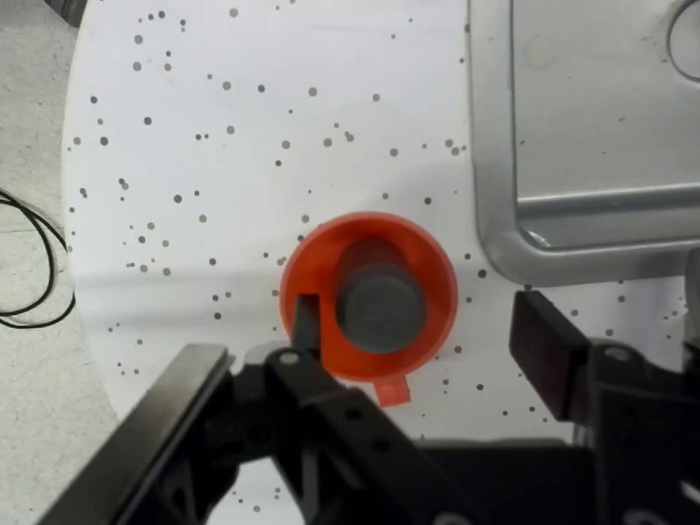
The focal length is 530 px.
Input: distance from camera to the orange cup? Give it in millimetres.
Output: 176 mm
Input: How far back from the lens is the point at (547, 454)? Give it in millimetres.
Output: 96 mm
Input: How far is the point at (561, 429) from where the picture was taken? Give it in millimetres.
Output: 231 mm
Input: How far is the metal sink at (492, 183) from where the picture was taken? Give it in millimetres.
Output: 204 mm
